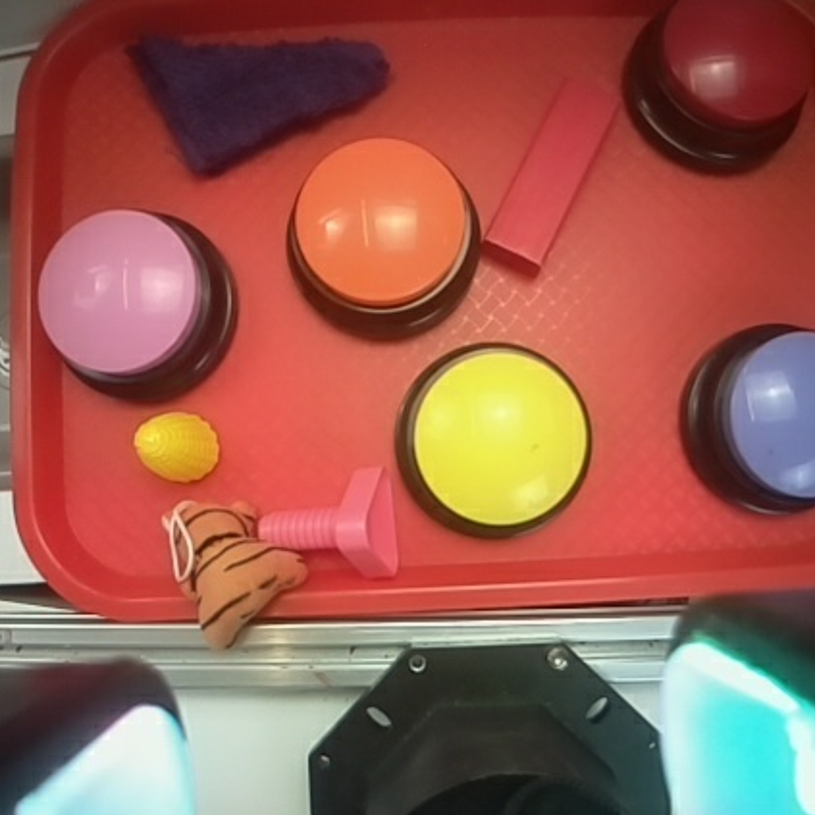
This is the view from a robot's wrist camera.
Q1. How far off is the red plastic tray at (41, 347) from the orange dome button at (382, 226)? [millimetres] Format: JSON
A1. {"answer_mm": 170}

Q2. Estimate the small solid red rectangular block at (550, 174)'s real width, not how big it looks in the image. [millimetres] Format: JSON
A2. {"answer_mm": 28}

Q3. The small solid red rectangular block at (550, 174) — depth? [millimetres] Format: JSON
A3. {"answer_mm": 293}

